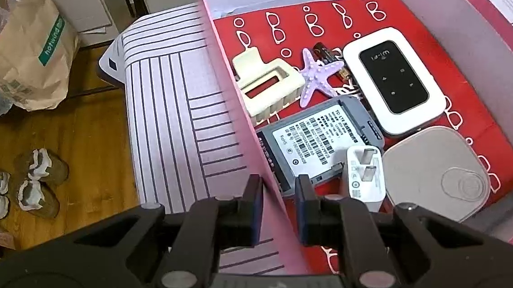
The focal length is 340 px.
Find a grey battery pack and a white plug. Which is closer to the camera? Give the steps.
Grey battery pack: pixel (317, 143), depth ≈ 25.9 cm
White plug: pixel (365, 180), depth ≈ 20.3 cm
Comparison: 20.3 < 25.9
Closer to the camera: white plug
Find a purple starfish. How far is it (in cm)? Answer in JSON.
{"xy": [319, 75], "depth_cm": 28.7}
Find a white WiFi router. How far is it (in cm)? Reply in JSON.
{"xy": [394, 80], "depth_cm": 27.5}
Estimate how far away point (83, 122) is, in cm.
107.5
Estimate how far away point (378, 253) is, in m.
0.069
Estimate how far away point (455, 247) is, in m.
0.069
